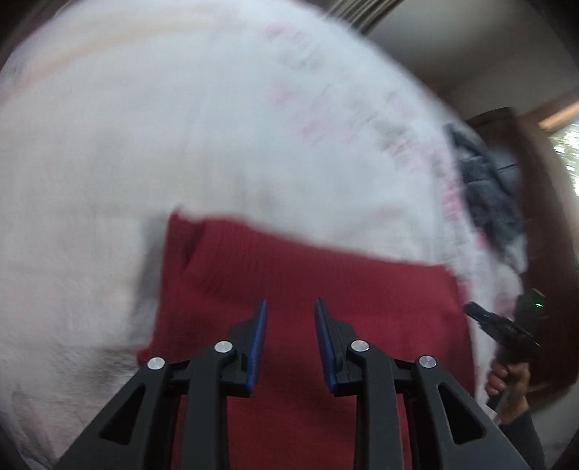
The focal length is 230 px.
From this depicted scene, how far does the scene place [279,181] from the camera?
21.1 centimetres

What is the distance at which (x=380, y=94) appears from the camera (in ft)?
1.496

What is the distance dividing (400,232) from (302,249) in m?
0.184

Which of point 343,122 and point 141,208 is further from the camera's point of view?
point 343,122

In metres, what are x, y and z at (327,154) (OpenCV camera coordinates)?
(0.049, -0.103, 0.271)

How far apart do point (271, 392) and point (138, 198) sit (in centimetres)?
16.1

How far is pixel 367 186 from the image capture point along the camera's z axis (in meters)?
0.288

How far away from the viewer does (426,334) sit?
0.227 meters

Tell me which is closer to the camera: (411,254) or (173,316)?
(173,316)

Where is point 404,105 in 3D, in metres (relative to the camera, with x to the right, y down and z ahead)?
(0.337, -0.388, 0.521)

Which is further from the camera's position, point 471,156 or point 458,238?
point 471,156

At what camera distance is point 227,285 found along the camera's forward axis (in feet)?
0.460

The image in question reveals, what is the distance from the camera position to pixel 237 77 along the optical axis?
0.761ft

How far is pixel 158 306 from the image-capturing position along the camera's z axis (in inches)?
4.57

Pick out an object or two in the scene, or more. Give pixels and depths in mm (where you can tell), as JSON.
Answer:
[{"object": "dark grey garment", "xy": [485, 194]}, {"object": "white floral bedspread", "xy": [179, 142], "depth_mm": 164}, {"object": "dark wooden door", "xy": [540, 215]}, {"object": "dark red knitted garment", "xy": [309, 274], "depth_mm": 176}]

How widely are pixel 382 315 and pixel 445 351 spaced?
0.170 metres

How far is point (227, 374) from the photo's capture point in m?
0.060

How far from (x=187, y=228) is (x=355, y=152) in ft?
0.854
